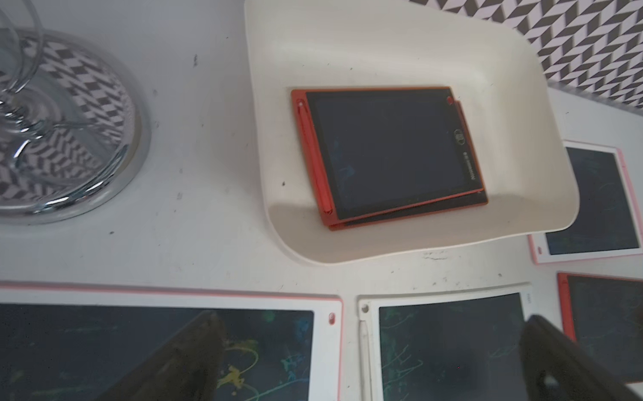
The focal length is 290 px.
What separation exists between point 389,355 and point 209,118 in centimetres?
30.6

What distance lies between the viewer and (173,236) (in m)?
0.281

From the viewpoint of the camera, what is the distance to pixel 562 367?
69 mm

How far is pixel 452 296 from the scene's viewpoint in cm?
34.5

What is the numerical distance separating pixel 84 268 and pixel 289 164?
0.198 m

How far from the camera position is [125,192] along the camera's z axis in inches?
11.09

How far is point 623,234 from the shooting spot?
45.1cm

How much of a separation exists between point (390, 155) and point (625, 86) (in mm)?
570

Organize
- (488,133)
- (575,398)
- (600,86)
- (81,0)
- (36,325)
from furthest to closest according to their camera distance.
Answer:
1. (600,86)
2. (488,133)
3. (81,0)
4. (36,325)
5. (575,398)

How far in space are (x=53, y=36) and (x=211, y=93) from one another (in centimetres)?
13.0

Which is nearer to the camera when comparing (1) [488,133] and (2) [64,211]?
(2) [64,211]

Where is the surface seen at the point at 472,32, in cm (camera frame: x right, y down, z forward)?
(20.5, -21.3, 37.2)

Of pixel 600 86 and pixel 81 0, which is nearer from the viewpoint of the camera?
pixel 81 0

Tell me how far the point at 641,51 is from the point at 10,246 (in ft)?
2.868

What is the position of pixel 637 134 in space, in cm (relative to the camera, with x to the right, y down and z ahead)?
(68.2, -13.6, 56.1)

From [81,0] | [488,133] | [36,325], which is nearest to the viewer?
[36,325]

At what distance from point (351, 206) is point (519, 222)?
0.222 metres

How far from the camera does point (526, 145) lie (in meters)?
0.385

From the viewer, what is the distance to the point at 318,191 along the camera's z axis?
30.9 cm

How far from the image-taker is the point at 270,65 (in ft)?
1.129

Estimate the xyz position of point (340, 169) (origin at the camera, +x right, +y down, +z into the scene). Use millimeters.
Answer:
(23, -32, 319)

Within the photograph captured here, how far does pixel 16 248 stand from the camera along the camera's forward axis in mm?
251

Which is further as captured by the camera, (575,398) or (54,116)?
(54,116)
